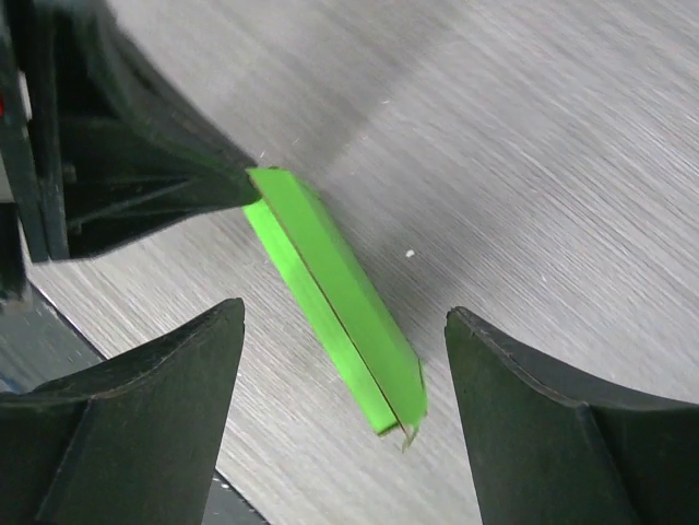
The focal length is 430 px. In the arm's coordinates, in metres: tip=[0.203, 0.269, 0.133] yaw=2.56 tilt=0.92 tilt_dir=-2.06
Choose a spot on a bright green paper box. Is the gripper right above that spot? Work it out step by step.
Bright green paper box: pixel (377, 363)
Where the gripper would land: (351, 309)
Gap right in the image ≈ 0.011 m
Gap up in the image ≈ -0.022 m
Image right, in the arm's axes = (cos(yaw), sin(yaw)) = (cos(2.56), sin(2.56)) = (-0.836, 0.549)
Image up, in the arm's axes = (-sin(yaw), cos(yaw)) = (-0.549, -0.836)
Move = gap right · image right + gap up · image up = 0.011 · (-0.836, 0.549) + (-0.022) · (-0.549, -0.836) = (0.003, 0.024) m
Target = tip + move = (0.203, 0.269) + (0.003, 0.024) = (0.206, 0.293) m
Distance to move = √(0.003² + 0.024²) = 0.024 m
Lined up (within 0.02 m)? 0.024 ≥ 0.02, so no
